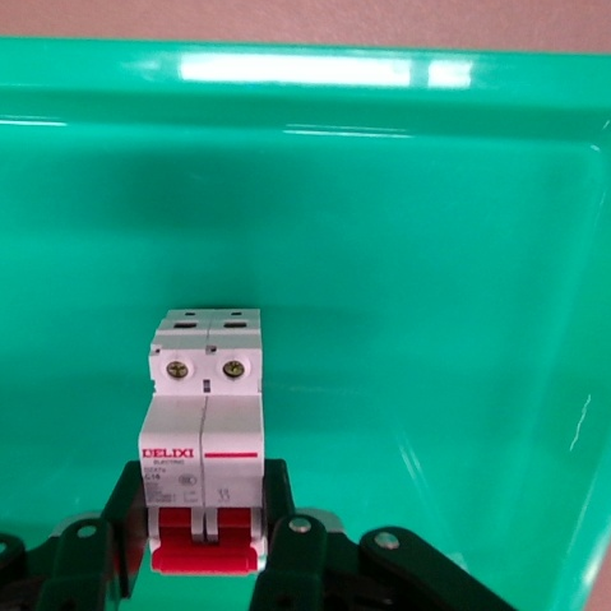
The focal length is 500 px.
Any idea how wide the breaker at pixel (202, 452) is?
Answer:
roughly 0.035 m
Say how far the breaker at pixel (202, 452) is from the green tray at pixel (426, 214).
Answer:
roughly 0.119 m
Estimate the physical length of the breaker at pixel (202, 452) from the picture.
Answer:
roughly 0.090 m
